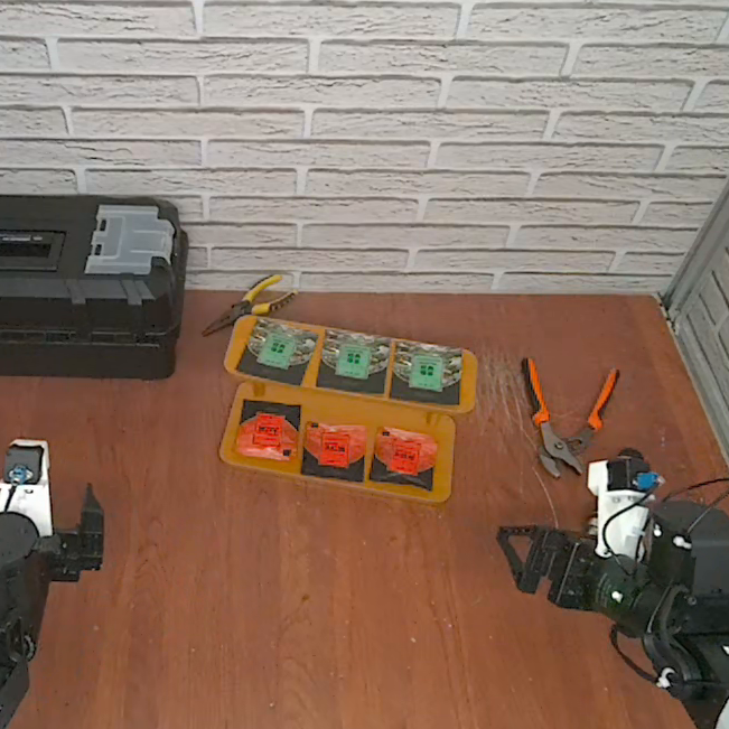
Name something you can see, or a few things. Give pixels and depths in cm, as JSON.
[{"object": "yellow black small pliers", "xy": [256, 300], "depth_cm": 122.0}, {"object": "orange handled groove pliers", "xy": [557, 452], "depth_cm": 104.4}, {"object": "black plastic toolbox", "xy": [45, 286], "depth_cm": 100.9}]
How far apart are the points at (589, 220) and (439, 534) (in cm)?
52.3
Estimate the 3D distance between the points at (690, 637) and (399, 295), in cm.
71.5
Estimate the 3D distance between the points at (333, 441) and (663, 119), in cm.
59.3
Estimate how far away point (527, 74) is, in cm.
99.7
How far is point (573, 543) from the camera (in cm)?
73.4
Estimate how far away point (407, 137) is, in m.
1.066
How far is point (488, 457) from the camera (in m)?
1.052
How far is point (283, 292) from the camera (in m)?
1.227
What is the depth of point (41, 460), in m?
0.721
